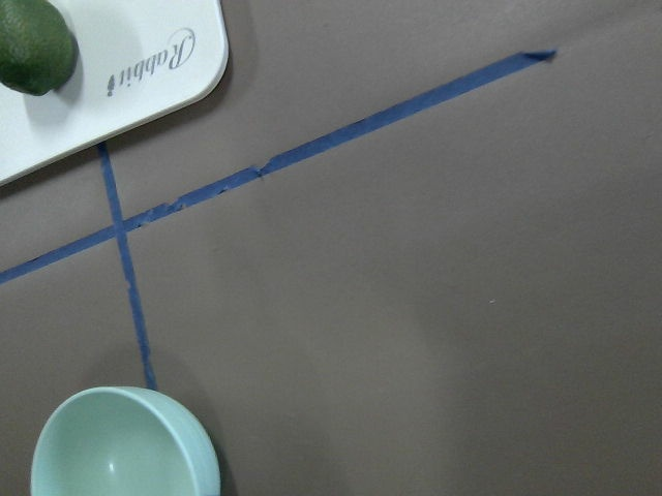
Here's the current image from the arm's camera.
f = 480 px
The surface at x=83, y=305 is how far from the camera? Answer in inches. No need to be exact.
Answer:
About 15 inches from the camera.
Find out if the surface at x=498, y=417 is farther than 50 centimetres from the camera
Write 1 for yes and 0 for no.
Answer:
0
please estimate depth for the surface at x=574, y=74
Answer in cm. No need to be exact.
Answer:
The depth is 26 centimetres.
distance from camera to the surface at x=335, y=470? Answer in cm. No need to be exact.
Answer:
Approximately 31 centimetres.
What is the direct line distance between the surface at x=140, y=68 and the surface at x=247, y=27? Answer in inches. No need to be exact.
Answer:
Just about 4 inches.
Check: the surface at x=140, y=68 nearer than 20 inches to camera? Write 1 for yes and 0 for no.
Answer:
1
